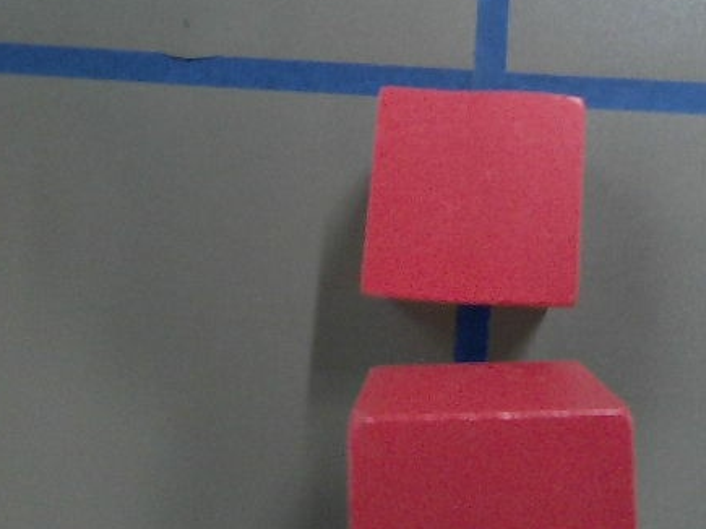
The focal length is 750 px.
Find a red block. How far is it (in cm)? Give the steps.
Pixel: (490, 468)
Edges: (349, 467), (632, 467)
Span in the image = 632 - 349 = 283 px
Real span ≈ 4.9 cm
Depth = focal length · real span / span in the image = 750 · 4.9 / 283 = 13.0 cm
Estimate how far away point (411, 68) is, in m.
0.234
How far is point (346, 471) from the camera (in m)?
0.215
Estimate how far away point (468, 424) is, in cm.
13.1
